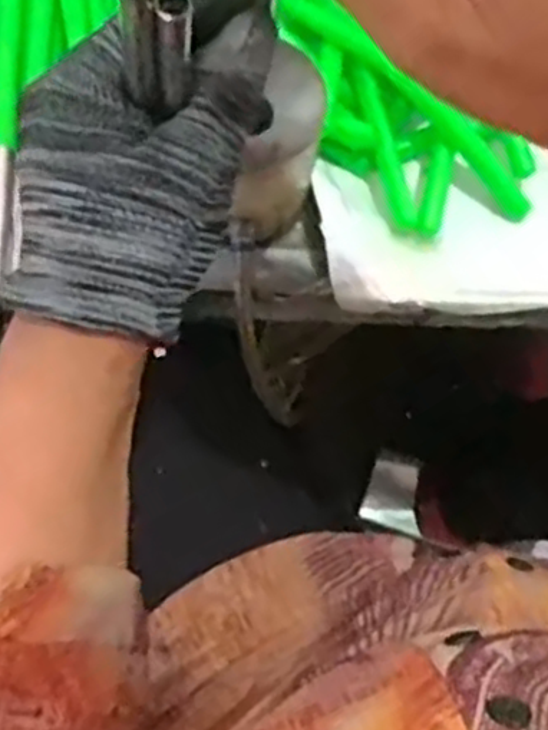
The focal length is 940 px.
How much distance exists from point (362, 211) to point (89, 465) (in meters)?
0.246

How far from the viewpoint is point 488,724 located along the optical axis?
0.269 metres

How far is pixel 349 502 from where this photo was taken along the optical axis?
1.005 m

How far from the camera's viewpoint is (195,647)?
471 millimetres

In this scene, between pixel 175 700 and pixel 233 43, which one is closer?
pixel 233 43

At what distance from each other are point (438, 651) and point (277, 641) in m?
0.147

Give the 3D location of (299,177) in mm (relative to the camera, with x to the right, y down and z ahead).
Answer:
(12, -93, 461)

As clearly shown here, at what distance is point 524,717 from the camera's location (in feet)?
0.898

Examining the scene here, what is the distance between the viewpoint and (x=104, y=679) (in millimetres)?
321

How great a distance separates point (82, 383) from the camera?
0.301 meters

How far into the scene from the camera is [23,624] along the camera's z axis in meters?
0.296

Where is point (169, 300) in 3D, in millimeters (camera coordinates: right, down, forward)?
(-33, -21, 301)

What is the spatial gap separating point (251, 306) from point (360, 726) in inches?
9.92

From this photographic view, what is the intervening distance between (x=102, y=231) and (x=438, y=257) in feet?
0.817

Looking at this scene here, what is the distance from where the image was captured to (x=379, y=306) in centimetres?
47.1

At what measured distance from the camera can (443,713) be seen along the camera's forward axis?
0.899 feet

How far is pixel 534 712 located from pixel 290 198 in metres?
0.277

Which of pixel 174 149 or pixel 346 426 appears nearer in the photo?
pixel 174 149

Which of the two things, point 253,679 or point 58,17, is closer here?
point 253,679

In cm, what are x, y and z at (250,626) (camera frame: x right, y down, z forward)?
(-1.2, 12.8, 47.4)

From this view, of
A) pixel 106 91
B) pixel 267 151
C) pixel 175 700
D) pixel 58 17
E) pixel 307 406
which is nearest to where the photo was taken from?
pixel 106 91

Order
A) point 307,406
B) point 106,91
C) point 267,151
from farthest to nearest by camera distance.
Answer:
1. point 307,406
2. point 267,151
3. point 106,91
